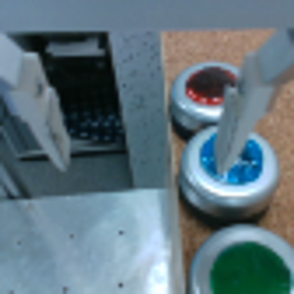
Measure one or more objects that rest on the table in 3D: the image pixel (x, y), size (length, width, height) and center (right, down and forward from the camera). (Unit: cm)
- silver tin with blue contents: [246, 190]; [6.6, 5.8, 4.3]; [5.7, 2.3, 26.4] cm

